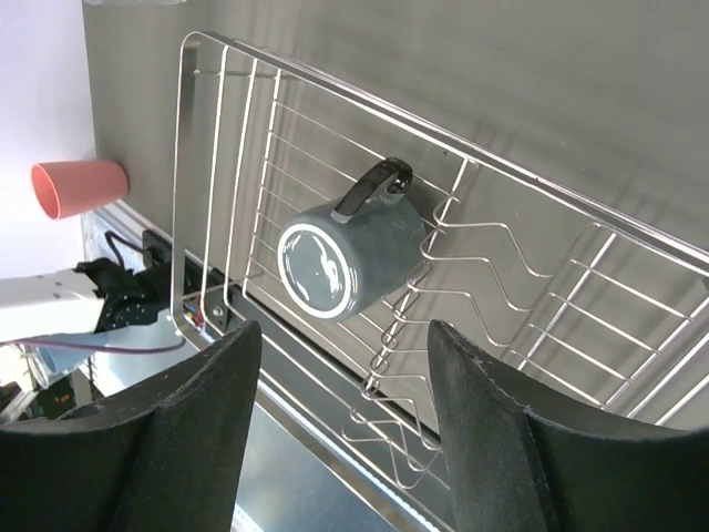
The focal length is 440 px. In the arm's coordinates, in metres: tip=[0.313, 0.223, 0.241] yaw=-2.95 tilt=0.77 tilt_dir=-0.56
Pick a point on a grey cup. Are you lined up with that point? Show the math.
Grey cup: pixel (348, 249)
Where the gripper would land if it went straight down: (521, 207)
Gap right in the picture ≈ -0.080 m
Gap up in the picture ≈ -0.020 m
Picture right, in the arm's axes = (cos(yaw), sin(yaw)) = (cos(-2.95), sin(-2.95)) = (-0.982, -0.190)
Picture up, in the arm's axes = (-sin(yaw), cos(yaw)) = (0.190, -0.982)
Move = gap right * picture right + gap up * picture up = -0.080 * (-0.982, -0.190) + (-0.020) * (0.190, -0.982) = (0.075, 0.035) m
New position = tip + move = (0.313, 0.223) + (0.075, 0.035) = (0.388, 0.258) m
Distance to move = sqrt(0.075^2 + 0.035^2) = 0.083 m
Lined up (within 0.02 m)? 0.083 >= 0.02, so no
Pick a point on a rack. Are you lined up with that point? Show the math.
Rack: pixel (589, 299)
Where the gripper would land if it went straight down: (521, 207)
Gap right in the picture ≈ 0.059 m
Gap up in the picture ≈ -0.060 m
Picture right, in the arm's axes = (cos(yaw), sin(yaw)) = (cos(-2.95), sin(-2.95)) = (-0.982, -0.190)
Picture up, in the arm's axes = (-sin(yaw), cos(yaw)) = (0.190, -0.982)
Move = gap right * picture right + gap up * picture up = 0.059 * (-0.982, -0.190) + (-0.060) * (0.190, -0.982) = (-0.069, 0.048) m
New position = tip + move = (0.313, 0.223) + (-0.069, 0.048) = (0.244, 0.271) m
Distance to move = sqrt((-0.069)^2 + 0.048^2) = 0.084 m
Lined up (within 0.02 m)? 0.084 >= 0.02, so no
